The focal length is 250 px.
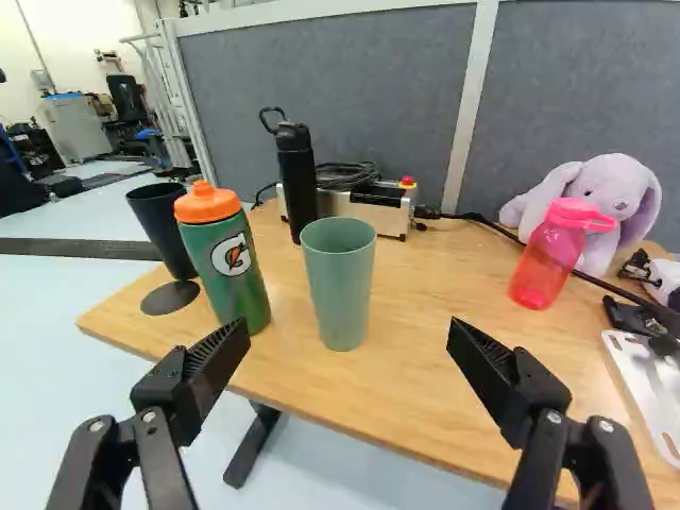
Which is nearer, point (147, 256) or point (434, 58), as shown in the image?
point (434, 58)

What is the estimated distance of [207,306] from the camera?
41.3cm

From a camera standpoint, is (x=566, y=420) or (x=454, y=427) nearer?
(x=566, y=420)

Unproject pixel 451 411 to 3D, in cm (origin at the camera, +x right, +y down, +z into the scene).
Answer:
(11.1, 16.1, 27.7)

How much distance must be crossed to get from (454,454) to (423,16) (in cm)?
76.8

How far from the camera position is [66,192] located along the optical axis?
118.91 inches

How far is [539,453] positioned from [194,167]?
385.9cm

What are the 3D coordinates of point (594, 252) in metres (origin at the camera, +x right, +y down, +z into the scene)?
(0.450, -0.024, 0.461)

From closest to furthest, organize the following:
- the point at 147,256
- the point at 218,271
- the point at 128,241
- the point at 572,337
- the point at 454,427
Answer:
the point at 454,427 → the point at 218,271 → the point at 572,337 → the point at 147,256 → the point at 128,241

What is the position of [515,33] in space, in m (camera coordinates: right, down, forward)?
(0.335, -0.470, 0.499)

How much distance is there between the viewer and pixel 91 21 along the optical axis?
13.278ft

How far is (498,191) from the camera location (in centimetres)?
66.6

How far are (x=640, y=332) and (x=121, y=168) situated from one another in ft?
18.752

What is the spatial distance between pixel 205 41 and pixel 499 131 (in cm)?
81.2

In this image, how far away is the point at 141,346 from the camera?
13.81 inches

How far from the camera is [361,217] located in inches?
23.54

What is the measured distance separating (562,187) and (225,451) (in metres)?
1.107

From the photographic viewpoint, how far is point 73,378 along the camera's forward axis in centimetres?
99.3

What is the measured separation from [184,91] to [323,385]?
93.5 centimetres

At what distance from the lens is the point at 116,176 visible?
3.578 meters

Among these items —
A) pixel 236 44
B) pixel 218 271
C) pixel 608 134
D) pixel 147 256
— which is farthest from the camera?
pixel 147 256

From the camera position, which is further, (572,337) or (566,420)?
(572,337)

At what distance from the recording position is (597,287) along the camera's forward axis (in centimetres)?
44.6
